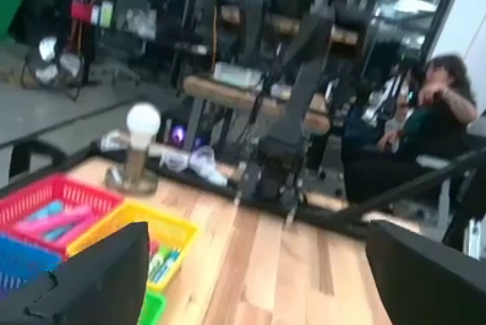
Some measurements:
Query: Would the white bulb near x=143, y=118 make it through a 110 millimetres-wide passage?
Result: Yes.
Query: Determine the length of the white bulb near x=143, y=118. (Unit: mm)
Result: 82 millimetres.
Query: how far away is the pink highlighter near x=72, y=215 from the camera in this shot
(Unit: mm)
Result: 537 millimetres.
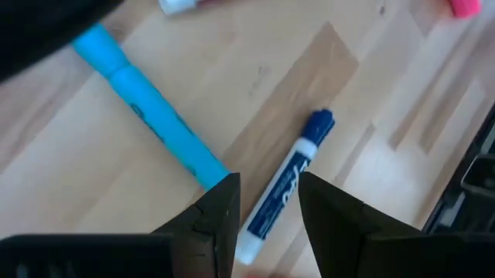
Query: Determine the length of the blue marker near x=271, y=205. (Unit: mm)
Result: 120 millimetres.
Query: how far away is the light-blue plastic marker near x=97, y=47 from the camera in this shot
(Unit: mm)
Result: 119 millimetres.
